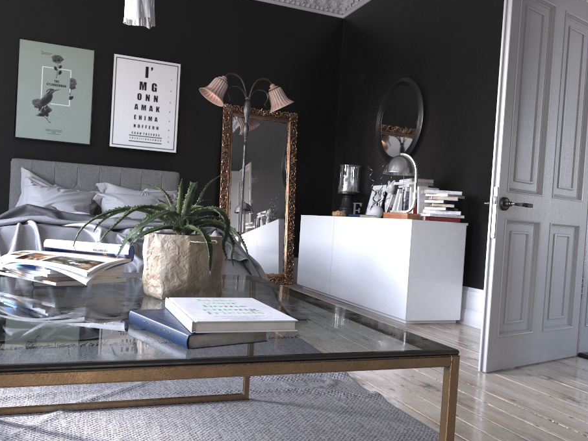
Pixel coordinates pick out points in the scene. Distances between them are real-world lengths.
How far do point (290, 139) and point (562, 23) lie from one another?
4137 mm

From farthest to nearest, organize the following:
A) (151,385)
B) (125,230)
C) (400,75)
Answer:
1. (400,75)
2. (125,230)
3. (151,385)

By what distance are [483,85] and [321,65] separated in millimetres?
3007

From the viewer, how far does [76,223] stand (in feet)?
13.8

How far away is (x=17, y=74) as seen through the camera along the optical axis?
624cm

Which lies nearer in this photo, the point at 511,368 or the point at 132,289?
the point at 132,289

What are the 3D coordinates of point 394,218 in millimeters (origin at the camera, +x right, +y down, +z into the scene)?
(884, -17, 5092)

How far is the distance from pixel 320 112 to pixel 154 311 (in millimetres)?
6553

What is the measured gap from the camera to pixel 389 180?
5.82 meters

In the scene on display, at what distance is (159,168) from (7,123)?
1.67 m

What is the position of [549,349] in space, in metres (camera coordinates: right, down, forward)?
(1.66, 0.84, 3.72)

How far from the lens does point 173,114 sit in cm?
687

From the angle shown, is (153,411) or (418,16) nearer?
(153,411)

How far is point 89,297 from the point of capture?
166 centimetres

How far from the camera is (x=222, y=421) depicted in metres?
2.26

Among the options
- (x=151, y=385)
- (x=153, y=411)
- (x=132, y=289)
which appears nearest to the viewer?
(x=132, y=289)

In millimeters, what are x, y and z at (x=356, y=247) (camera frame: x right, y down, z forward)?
(610, 261, 5625)

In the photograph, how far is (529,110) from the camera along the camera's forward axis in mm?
3501

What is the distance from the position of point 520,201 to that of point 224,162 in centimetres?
426

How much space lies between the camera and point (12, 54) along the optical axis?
627cm

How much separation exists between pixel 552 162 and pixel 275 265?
4154mm

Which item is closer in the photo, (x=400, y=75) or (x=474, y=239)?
(x=474, y=239)

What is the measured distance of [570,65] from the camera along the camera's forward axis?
3755 mm
